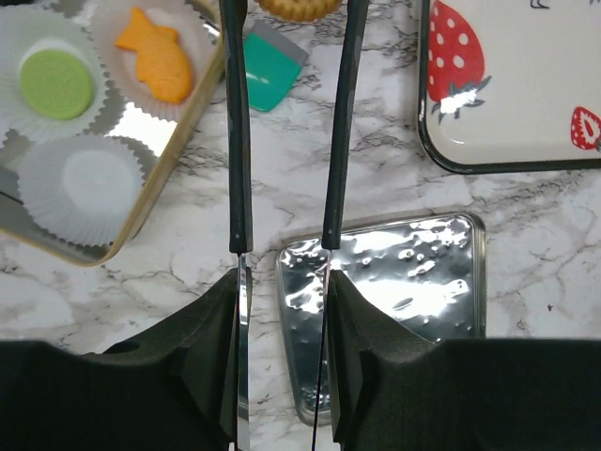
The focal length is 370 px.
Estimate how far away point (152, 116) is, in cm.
24.4
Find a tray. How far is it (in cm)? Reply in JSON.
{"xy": [420, 267], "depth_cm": 32.8}
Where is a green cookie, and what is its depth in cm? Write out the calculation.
Position in the image: (54, 80)
Opposite edges: (20, 85), (93, 85)
Apparent span = 93 − 20 = 73 px
Real span ≈ 4.7 cm
Distance = focal length × real span ÷ apparent span = 370 × 4.7 ÷ 73 = 23.8 cm
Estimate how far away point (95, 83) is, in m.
0.25
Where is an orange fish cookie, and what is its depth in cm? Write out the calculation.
Position in the image: (163, 66)
Opposite edges: (136, 69), (178, 40)
Apparent span = √((178 − 136)² + (69 − 40)²) = 51 px
Real span ≈ 3.4 cm
Distance = focal length × real span ÷ apparent span = 370 × 3.4 ÷ 51 = 24.7 cm
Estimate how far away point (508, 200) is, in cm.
32.4
